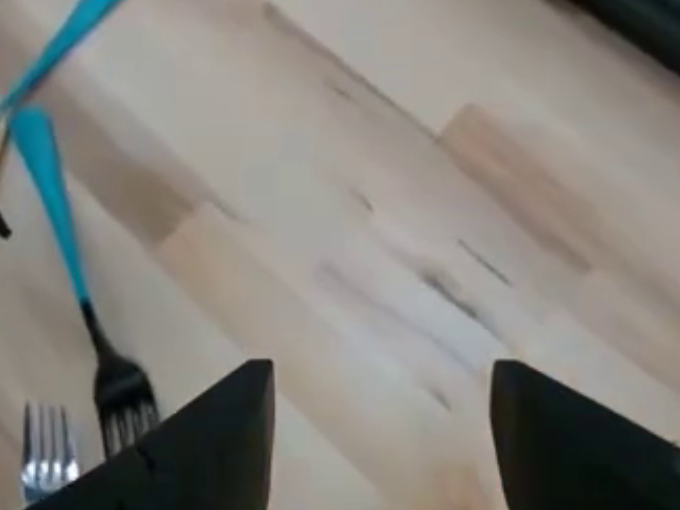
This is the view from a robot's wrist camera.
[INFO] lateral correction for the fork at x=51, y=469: left
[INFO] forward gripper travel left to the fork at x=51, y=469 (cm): 14.8
